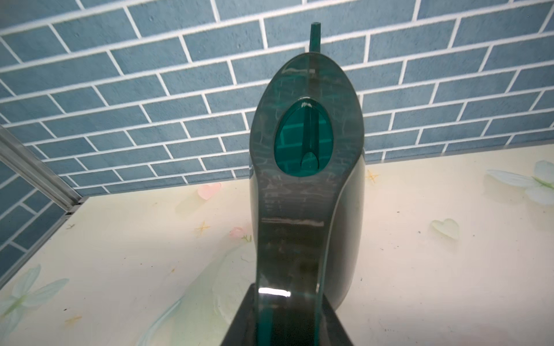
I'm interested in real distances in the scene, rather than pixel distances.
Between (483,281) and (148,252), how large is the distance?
48.8 cm

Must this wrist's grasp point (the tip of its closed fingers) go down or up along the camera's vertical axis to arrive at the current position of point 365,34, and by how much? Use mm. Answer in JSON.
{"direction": "up", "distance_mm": 250}

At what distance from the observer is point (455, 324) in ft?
0.69

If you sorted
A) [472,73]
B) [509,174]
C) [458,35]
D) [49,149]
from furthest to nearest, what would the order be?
[49,149]
[509,174]
[472,73]
[458,35]

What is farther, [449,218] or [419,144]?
[419,144]

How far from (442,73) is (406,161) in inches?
6.03

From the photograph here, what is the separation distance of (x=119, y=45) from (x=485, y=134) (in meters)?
0.68

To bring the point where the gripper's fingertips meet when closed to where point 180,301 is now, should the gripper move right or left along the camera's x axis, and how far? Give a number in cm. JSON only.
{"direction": "left", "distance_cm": 14.0}

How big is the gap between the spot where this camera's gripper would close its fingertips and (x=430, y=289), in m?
0.24

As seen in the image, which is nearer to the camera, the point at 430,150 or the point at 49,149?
the point at 430,150

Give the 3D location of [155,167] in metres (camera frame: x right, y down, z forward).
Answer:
(-0.298, -0.026, 0.467)

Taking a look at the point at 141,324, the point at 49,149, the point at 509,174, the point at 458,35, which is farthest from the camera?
the point at 49,149

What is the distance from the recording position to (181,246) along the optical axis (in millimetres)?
338

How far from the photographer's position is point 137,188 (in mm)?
507

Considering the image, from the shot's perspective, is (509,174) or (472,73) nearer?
(472,73)

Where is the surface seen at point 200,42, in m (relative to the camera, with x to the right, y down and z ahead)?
(-0.126, -0.203, 0.310)

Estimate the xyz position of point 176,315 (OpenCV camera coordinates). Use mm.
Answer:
(-139, 171, 260)

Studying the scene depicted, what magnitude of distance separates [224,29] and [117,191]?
47.4cm

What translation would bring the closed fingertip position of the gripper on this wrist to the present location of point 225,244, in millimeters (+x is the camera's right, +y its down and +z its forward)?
(-93, 52, 232)

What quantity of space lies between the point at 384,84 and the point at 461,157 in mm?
219

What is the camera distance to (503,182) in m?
0.33

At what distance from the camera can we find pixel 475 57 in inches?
11.80

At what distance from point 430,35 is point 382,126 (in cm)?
13.8

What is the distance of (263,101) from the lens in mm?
92

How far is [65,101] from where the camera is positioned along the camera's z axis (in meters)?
0.37

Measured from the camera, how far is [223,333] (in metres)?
0.24

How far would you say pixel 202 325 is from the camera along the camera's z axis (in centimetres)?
24.6
